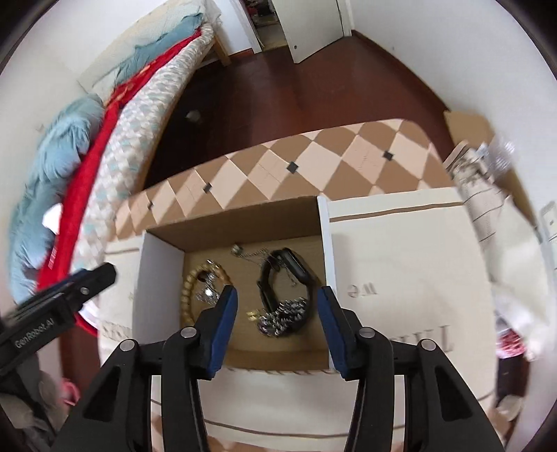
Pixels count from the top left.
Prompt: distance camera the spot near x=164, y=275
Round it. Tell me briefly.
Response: It's about 21 cm away.

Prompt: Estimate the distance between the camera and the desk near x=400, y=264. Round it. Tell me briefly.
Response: It's roughly 18 cm from the lens.

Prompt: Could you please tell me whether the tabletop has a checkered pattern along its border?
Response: Yes, the tabletop has a brown and cream checkered border.

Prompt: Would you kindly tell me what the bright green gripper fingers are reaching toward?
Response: The fingers are black, not green; they're reaching toward an open container.

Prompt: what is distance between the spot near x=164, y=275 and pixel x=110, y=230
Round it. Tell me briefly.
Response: Somewhere around 25 cm.

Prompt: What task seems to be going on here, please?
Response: The gripper seems to be reaching toward an open container, perhaps to pick up or put in a small item.

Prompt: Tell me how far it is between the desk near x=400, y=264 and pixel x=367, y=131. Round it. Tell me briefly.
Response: Around 18 cm.

